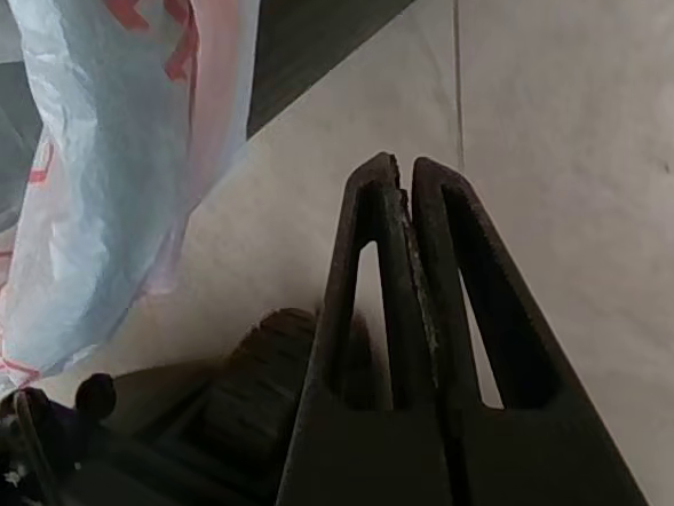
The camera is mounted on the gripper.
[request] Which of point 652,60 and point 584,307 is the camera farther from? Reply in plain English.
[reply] When point 652,60 and point 584,307 are compared by camera distance, the farther is point 584,307.
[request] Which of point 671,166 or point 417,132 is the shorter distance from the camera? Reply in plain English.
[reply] In this photo, of point 671,166 and point 417,132, the one closer to the camera is point 671,166.
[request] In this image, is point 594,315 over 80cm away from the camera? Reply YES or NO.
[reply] NO
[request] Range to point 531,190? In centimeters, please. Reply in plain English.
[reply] Along the camera's viewing axis, point 531,190 is 40.8cm out.
